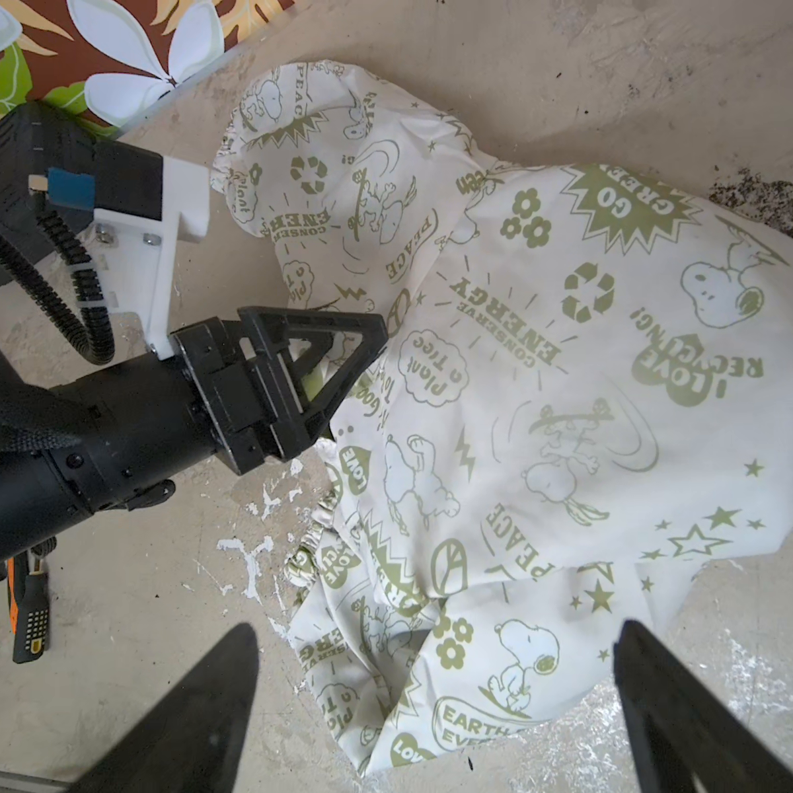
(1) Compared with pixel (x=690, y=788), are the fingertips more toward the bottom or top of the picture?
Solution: top
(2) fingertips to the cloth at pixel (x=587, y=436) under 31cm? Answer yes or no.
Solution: yes
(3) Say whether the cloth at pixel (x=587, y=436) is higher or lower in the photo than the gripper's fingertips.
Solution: higher
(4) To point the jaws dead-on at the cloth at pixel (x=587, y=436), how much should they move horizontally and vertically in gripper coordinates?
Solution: right: 7.6cm; down: 3.0cm
